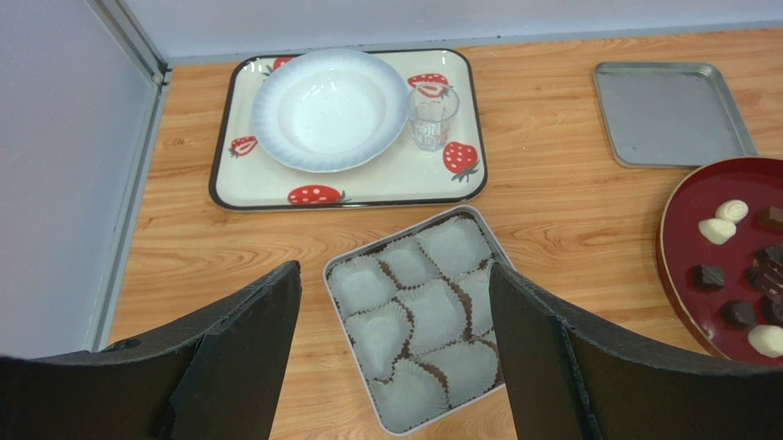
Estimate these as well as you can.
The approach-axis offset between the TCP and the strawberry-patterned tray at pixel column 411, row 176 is 30 cm.
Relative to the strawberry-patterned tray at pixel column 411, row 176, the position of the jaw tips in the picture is lower.
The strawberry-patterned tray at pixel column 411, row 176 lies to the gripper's right.
